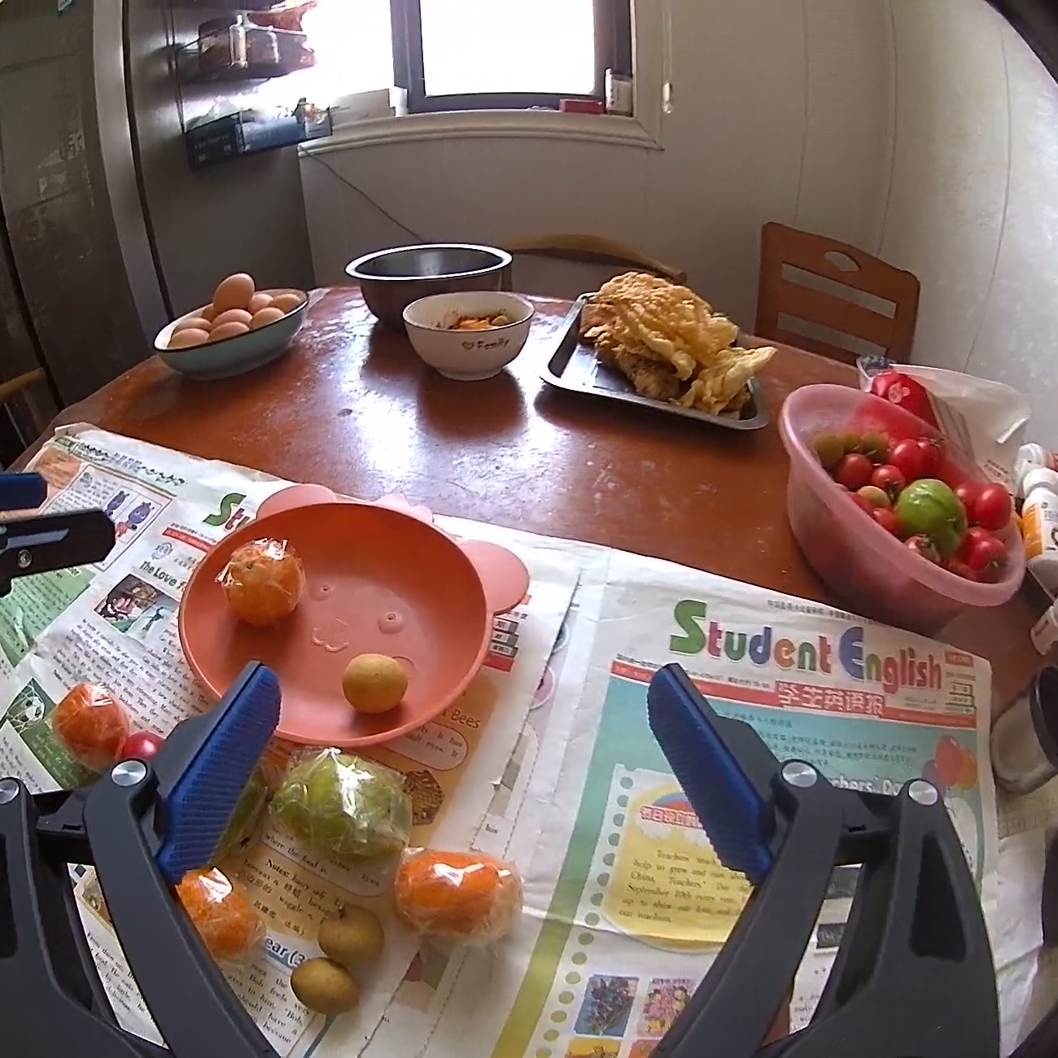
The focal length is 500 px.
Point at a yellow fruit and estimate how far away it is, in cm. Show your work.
Location: (376, 681)
Endpoints: (374, 653), (374, 713)
Size in pixels = 713 − 653 = 60 px
Real size ≈ 2.5 cm
Depth = focal length × real size / size in pixels = 500 × 2.5 / 60 = 20.8 cm
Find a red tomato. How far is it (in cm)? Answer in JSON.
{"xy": [855, 468], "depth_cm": 26.8}
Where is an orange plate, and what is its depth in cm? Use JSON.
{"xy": [389, 585], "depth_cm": 25.8}
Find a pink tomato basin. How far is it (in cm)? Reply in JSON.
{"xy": [873, 574], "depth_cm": 20.3}
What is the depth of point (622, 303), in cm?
39.6
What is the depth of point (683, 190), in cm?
88.2
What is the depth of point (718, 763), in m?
0.08
